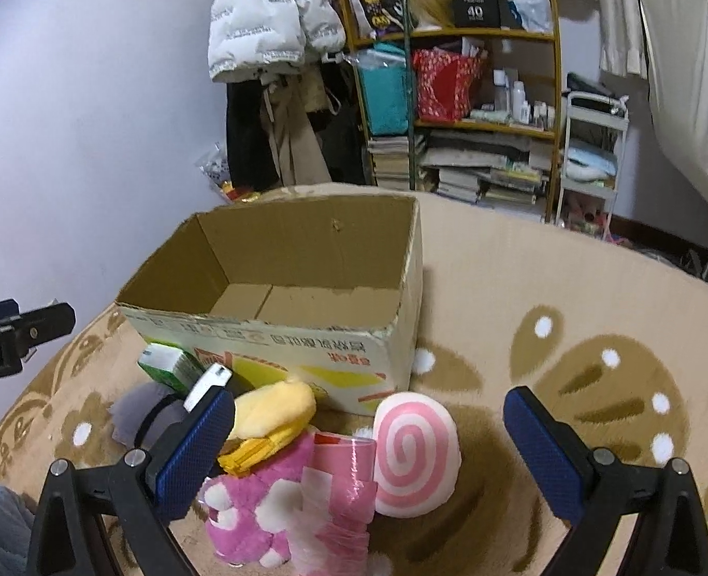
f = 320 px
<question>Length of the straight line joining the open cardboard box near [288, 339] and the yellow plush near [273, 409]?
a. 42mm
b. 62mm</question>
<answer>a</answer>
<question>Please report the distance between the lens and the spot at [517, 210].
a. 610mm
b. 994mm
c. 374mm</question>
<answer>b</answer>
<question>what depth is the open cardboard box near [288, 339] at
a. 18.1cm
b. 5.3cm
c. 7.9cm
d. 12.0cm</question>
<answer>a</answer>
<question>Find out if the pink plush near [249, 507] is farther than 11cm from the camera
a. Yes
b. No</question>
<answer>a</answer>
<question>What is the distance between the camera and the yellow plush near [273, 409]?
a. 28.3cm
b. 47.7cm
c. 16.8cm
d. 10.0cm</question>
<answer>c</answer>
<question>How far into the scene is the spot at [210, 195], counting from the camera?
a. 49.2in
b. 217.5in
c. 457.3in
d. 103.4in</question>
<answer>a</answer>
